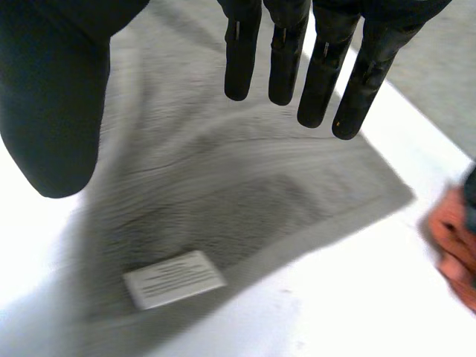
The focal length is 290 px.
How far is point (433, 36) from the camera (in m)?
0.55
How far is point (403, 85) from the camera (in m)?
0.61
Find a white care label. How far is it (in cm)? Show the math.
Pixel: (175, 279)
Edges: (130, 294), (214, 266)
Apparent size = √((214 − 130)² + (294 − 266)²) = 89 px
Actual size ≈ 5.3 cm
Depth = focal length × actual size / apparent size = 290 × 5.3 / 89 = 17.3 cm
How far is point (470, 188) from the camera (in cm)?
32.8
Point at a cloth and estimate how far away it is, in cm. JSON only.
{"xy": [245, 193], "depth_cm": 23.9}
